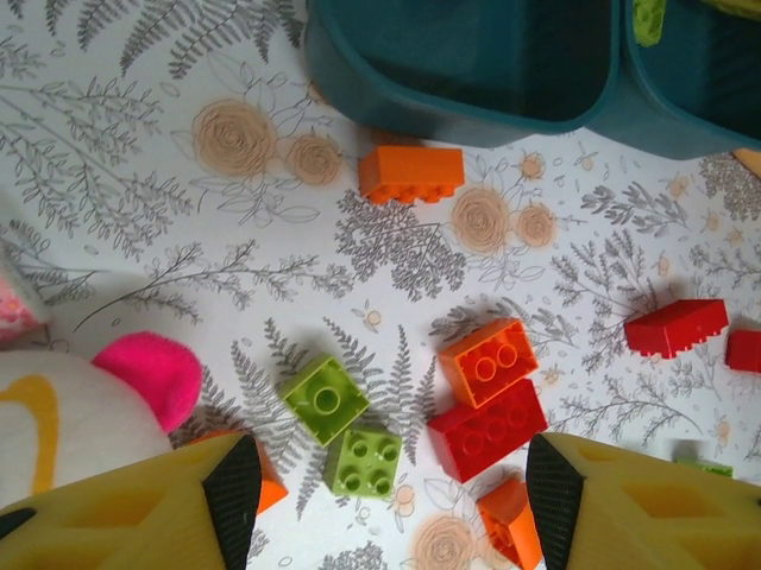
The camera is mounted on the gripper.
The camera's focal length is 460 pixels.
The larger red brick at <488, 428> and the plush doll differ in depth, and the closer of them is the plush doll.
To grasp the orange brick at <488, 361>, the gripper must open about 3.6 cm.
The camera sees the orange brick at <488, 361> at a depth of 25.7 cm.
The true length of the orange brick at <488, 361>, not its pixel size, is 5.2 cm.
